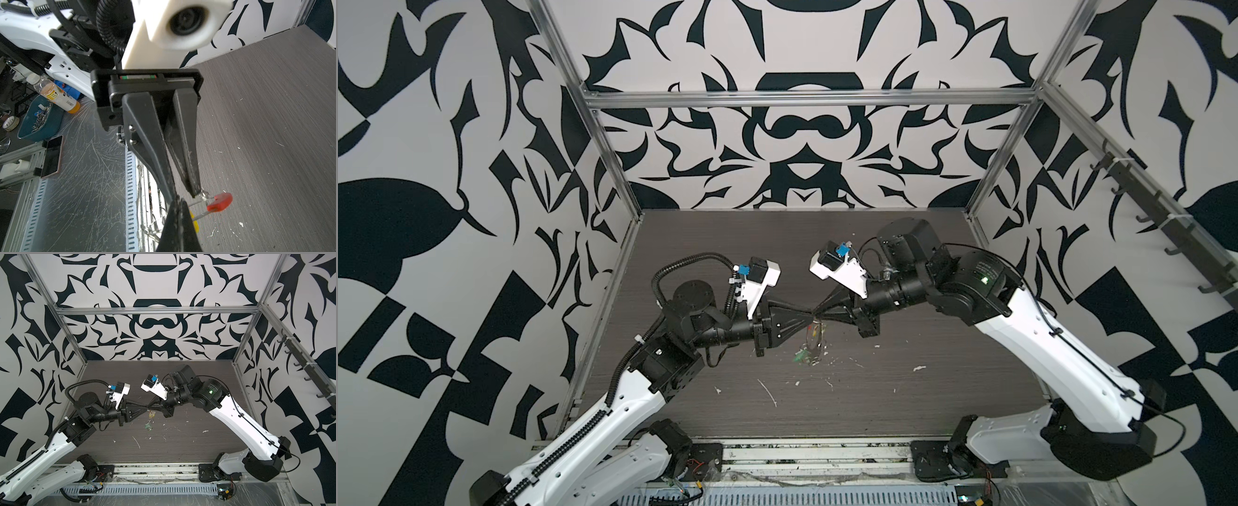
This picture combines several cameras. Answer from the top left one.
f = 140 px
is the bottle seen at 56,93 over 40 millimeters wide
yep
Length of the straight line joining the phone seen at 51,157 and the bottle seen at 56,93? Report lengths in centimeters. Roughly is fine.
About 25 centimeters.
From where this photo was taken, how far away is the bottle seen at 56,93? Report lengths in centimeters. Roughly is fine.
Approximately 60 centimeters.
